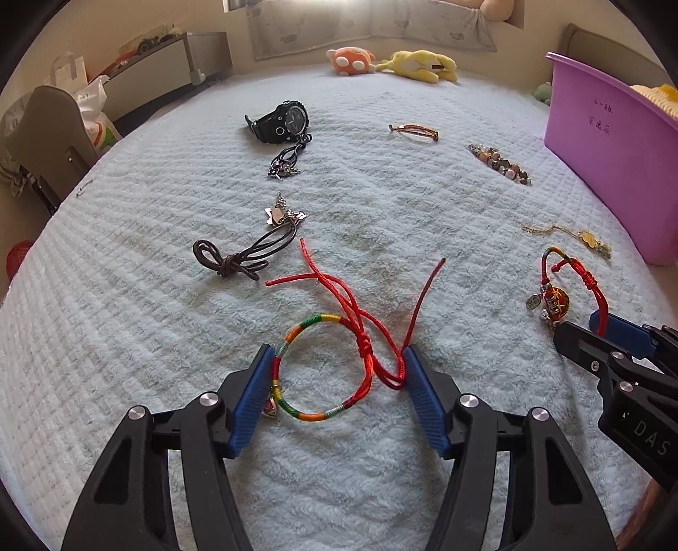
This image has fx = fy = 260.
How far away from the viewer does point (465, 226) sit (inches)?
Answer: Approximately 6.6 in.
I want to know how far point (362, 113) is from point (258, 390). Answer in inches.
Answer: About 14.9 in.
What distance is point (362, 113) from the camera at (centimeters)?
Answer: Looks like 32.2 cm.
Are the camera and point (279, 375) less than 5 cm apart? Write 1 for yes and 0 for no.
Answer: 0
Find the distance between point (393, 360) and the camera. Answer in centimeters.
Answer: Somewhere near 11.4 cm.
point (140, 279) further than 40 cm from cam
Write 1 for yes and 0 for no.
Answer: 0
